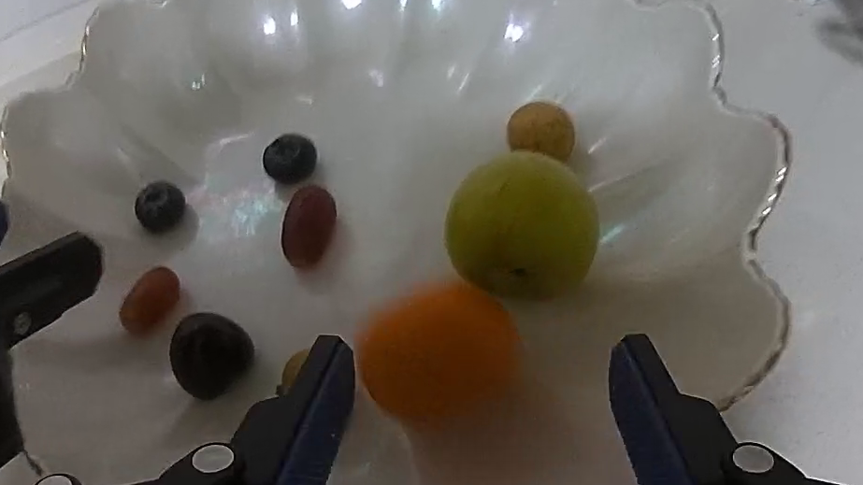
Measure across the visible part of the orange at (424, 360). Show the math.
Actual span: about 4.4 cm
Endpoints: (366, 389), (512, 319)
Apparent span = sqrt((512 - 366)^2 + (389 - 319)^2) = 162 px
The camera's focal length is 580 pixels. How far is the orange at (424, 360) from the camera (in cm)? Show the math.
Depth = focal length * actual span / apparent span = 580 * 4.4 / 162 = 15.8 cm
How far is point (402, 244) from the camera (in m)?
0.211
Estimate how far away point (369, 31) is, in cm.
26.0
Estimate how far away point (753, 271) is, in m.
0.138
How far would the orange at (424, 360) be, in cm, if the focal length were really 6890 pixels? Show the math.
Depth = focal length * actual span / apparent span = 6890 * 4.4 / 162 = 187.1 cm
